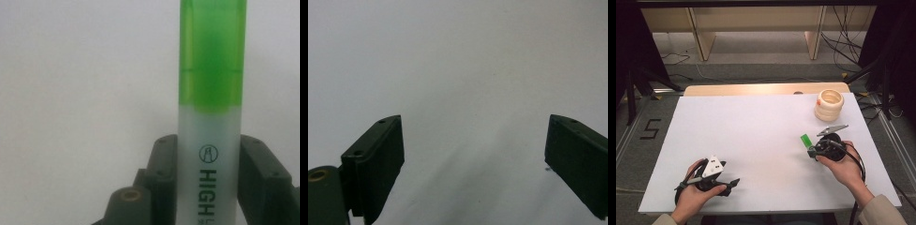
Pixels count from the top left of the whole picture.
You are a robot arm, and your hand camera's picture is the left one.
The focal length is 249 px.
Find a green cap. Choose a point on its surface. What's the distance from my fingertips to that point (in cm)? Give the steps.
Where the fingertips would meet: at (203, 156), depth ≈ 11.2 cm
Green cap: at (212, 57), depth ≈ 8.1 cm
Forward = object depth - fingertip depth = 8.1 - 11.2 = -3.1 cm
Right of the fingertips ≈ 0.0 cm
Down from the fingertips ≈ -3.4 cm
Distance = √(forward² + right² + down²) = √((-3.1)² + 0.0² + (-3.4)²) = 4.6 cm
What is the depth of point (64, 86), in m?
0.184
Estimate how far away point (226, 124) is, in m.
0.085
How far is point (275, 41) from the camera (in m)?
0.182
